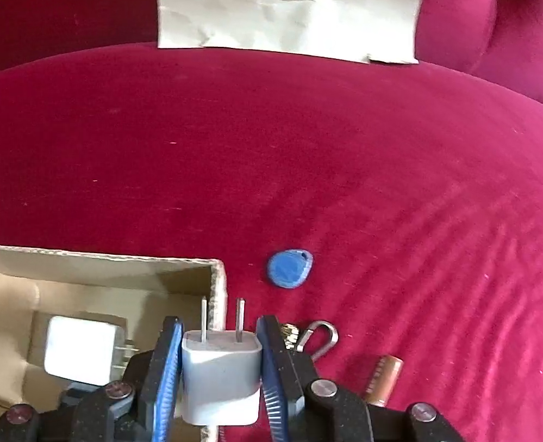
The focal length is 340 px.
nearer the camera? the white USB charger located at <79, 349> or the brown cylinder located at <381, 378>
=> the white USB charger
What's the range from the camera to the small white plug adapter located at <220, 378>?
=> 9.7 cm
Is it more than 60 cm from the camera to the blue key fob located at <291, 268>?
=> no
